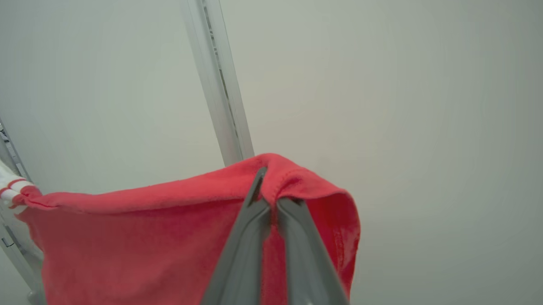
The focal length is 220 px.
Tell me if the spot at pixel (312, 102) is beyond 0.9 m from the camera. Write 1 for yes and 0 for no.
0
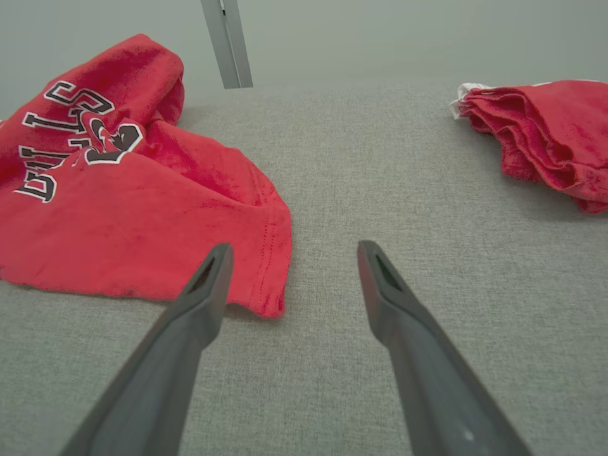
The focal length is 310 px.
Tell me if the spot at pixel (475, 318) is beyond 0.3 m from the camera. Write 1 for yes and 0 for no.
0
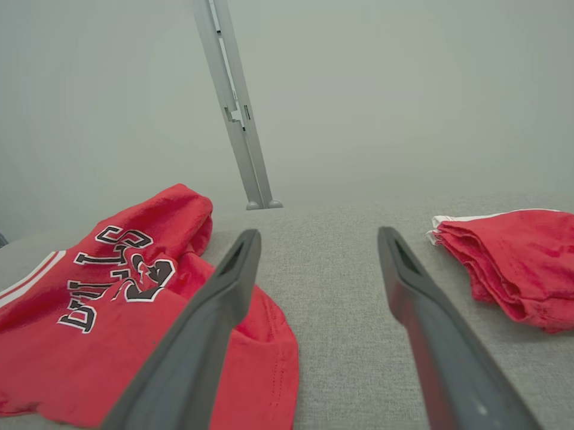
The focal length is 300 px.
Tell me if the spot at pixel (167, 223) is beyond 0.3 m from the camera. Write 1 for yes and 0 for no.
1
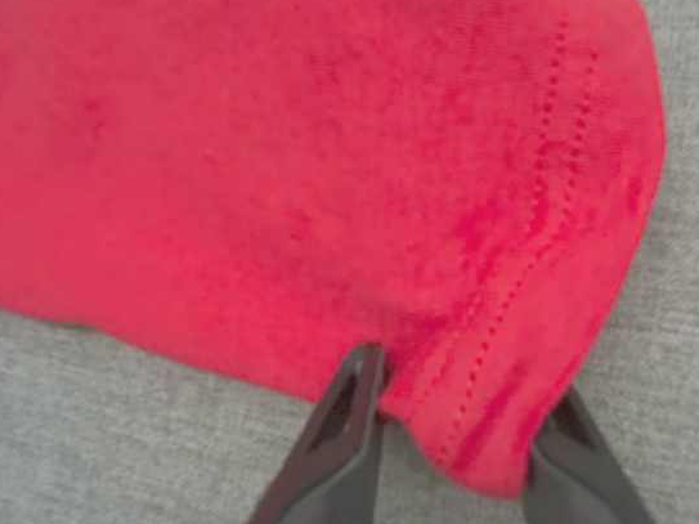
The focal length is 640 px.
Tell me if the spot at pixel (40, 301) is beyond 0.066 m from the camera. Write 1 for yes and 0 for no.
1
